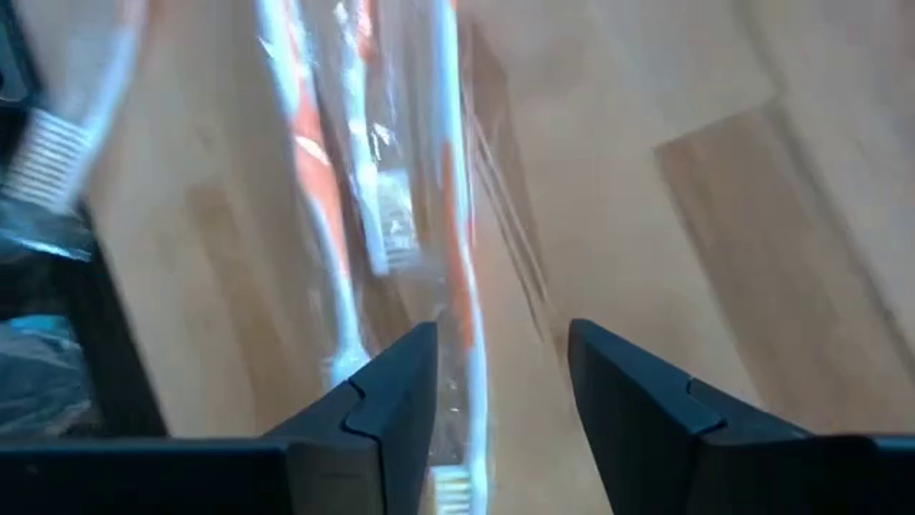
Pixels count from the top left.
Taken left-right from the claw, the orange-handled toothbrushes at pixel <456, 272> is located 14 mm left.
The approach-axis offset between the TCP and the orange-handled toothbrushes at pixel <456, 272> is 37 mm.
